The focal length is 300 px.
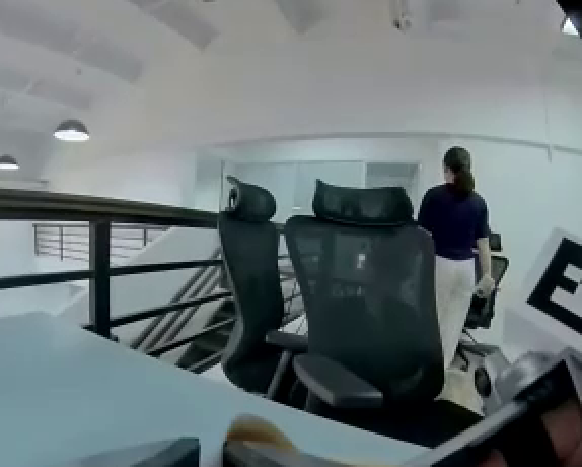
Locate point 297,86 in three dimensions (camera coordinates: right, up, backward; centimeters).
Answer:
(12.2, 176.9, -370.8)

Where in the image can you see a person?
[453, 216]

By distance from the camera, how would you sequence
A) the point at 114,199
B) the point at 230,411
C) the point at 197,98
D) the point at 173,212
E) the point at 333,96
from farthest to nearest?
1. the point at 197,98
2. the point at 333,96
3. the point at 173,212
4. the point at 114,199
5. the point at 230,411

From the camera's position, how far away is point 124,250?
4.649 metres

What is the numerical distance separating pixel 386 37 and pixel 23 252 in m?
7.463

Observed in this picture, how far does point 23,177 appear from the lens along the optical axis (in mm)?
4896

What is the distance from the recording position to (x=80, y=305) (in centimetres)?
195.8

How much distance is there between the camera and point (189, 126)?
4211 millimetres

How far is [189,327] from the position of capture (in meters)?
2.911

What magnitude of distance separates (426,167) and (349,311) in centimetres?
442.4

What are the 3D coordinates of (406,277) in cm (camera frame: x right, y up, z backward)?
(35.5, -12.4, -94.6)

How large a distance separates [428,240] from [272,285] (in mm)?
601

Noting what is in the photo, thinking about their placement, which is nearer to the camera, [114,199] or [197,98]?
[114,199]

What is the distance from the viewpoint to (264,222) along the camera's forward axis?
1300 mm

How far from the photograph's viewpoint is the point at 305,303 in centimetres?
81.7

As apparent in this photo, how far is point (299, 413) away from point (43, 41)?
16.060 feet

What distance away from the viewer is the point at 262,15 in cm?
353.2

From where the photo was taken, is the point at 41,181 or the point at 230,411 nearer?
the point at 230,411
